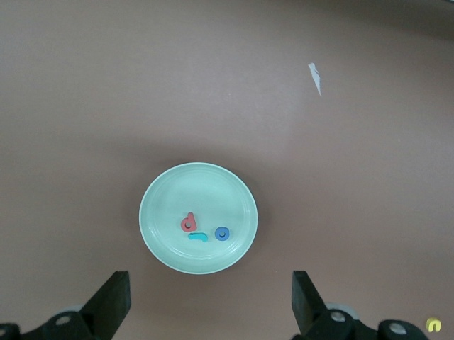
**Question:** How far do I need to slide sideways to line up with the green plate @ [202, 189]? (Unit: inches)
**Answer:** 1.4 in to the left

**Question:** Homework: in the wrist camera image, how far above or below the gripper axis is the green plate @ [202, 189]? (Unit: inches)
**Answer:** 0.3 in up

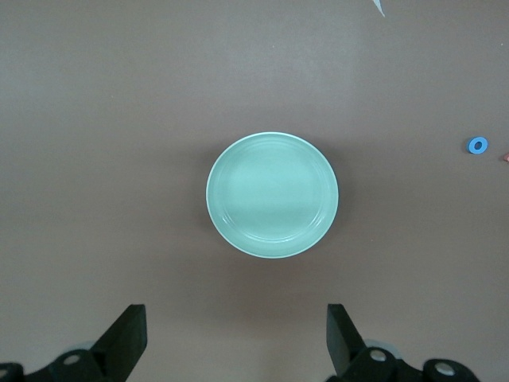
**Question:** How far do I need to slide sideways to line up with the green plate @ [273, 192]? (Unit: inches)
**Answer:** 1.4 in to the right

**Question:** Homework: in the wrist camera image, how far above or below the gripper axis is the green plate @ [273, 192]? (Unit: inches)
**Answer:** 1.4 in up

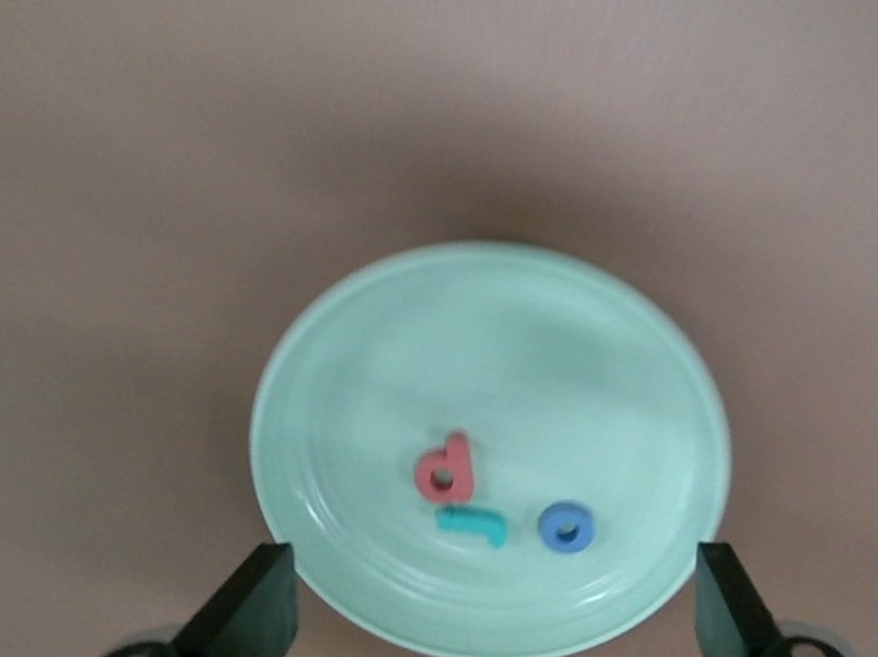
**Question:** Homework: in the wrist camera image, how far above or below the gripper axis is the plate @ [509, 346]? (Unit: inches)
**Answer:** 1.3 in up

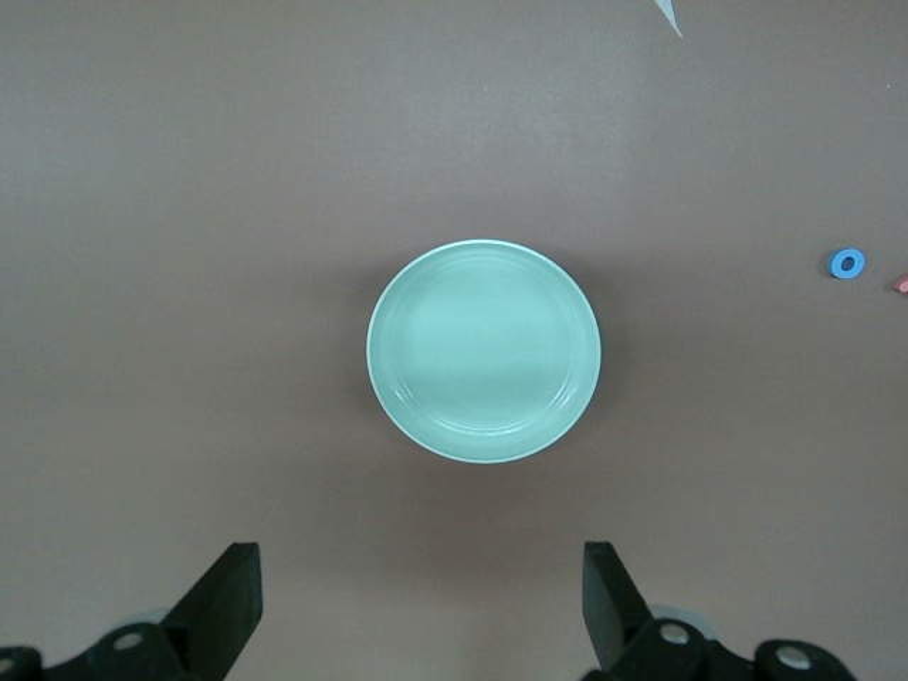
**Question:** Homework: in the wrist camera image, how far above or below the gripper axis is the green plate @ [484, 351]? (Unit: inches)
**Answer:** 1.2 in up

